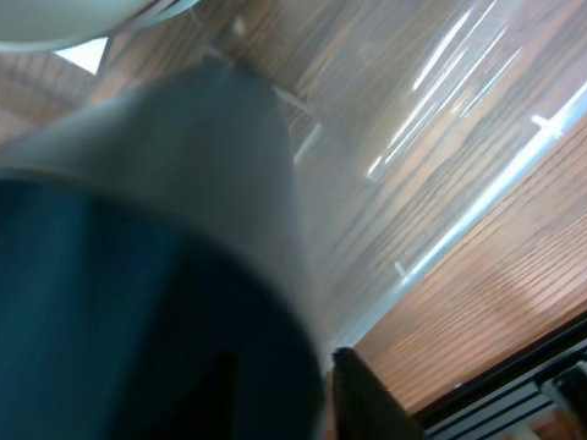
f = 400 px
For the fingertips to be even with the dark rail at [581, 355], the arm must advance 15.9 cm.
To line up with the dark rail at [581, 355], the gripper must shift right.
